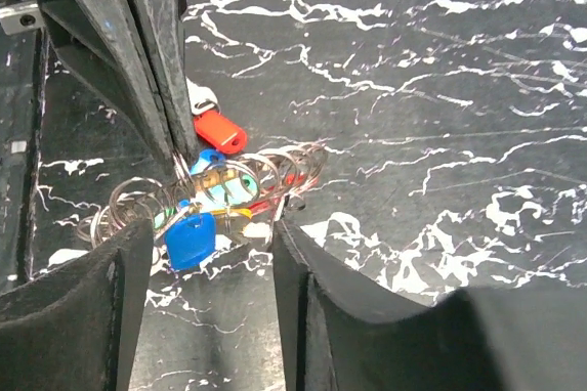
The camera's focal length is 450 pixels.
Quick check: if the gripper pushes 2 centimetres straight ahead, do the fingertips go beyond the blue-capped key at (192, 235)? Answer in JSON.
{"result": true}
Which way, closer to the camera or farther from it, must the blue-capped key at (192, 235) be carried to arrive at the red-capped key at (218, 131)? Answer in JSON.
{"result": "farther"}
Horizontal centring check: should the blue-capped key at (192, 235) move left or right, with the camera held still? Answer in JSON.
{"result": "right"}
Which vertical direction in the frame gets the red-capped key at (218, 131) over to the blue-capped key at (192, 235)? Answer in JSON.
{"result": "down"}
